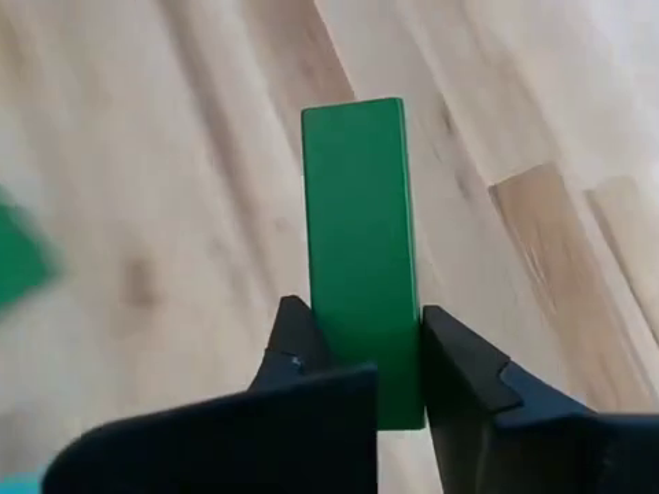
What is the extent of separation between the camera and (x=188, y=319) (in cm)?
25.6

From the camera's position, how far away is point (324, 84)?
0.840ft

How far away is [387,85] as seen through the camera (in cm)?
24.8

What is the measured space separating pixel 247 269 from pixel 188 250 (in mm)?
37

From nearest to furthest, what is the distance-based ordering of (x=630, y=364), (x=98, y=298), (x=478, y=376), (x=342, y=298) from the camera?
(x=478, y=376) < (x=342, y=298) < (x=630, y=364) < (x=98, y=298)

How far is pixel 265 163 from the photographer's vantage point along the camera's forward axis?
25.8cm

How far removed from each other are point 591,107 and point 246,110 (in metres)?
0.19

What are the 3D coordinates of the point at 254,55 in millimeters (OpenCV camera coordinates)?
(-43, -113, 267)

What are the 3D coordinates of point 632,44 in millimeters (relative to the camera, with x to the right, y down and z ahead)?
(162, -109, 222)

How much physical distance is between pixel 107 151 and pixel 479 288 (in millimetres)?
230

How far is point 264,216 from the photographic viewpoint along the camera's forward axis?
0.25 m

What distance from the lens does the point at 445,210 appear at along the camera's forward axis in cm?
23.3

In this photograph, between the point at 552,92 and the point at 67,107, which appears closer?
the point at 552,92

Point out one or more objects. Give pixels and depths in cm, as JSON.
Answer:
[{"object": "green block", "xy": [360, 206], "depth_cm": 9.2}]

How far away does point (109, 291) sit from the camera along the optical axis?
26.8 cm

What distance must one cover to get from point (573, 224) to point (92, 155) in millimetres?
277

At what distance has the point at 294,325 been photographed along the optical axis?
8.5 centimetres

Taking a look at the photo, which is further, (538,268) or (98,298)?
(98,298)
